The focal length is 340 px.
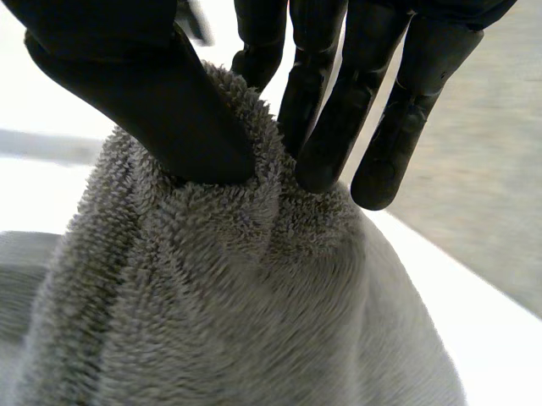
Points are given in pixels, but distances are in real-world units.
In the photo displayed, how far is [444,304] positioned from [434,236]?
0.240 metres

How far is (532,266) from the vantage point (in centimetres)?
51.9

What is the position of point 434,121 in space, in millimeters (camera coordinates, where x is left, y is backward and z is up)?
(-317, -630, 150)

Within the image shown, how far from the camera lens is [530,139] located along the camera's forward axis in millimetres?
523

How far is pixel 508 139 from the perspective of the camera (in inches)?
21.42

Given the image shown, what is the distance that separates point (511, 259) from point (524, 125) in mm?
217

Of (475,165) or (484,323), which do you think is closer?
(484,323)

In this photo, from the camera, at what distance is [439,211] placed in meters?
0.620

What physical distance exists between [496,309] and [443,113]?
13.92 inches

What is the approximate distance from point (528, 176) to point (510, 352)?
0.292m

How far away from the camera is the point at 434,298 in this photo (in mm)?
420

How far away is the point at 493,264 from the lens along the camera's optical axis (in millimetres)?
556

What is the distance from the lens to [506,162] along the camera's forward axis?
545 mm

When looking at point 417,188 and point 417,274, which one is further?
point 417,188

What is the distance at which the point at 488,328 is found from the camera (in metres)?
0.402

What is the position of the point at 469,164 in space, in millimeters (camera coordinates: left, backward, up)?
(-357, -586, 63)

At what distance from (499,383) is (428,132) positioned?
0.449 m

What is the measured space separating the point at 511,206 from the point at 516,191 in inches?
1.00

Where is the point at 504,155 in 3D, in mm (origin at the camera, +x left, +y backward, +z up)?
(-392, -548, 75)

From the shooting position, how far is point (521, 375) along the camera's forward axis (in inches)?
13.76

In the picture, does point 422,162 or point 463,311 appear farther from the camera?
point 422,162
